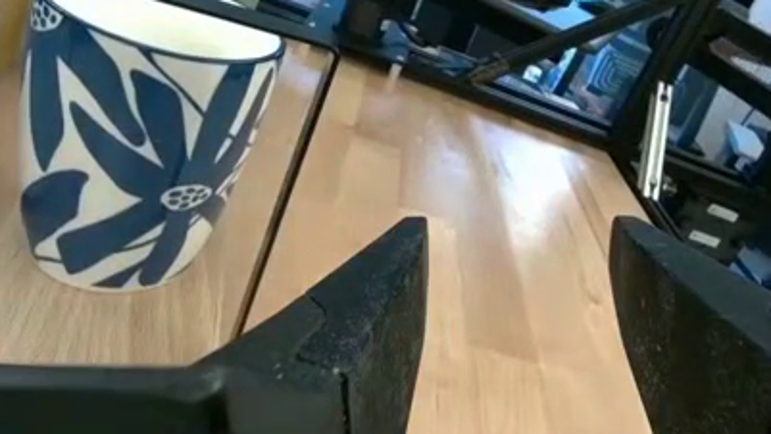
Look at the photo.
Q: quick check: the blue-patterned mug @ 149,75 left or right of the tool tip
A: left
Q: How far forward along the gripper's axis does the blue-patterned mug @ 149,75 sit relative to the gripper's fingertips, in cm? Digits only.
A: 11.4
